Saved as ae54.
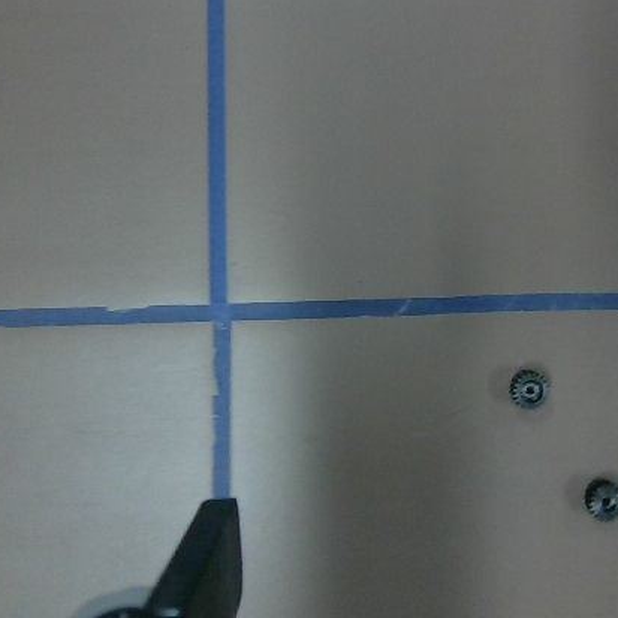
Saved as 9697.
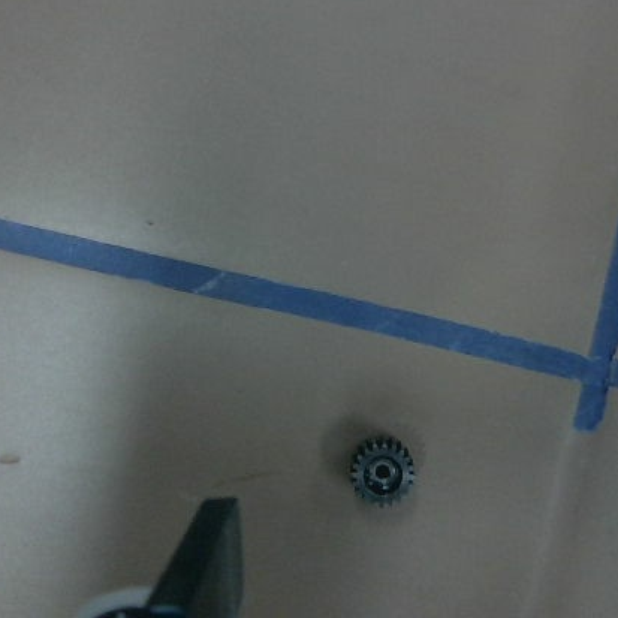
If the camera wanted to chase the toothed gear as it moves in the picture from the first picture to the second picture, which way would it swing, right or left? Left
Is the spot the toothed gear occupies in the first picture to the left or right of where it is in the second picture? Right
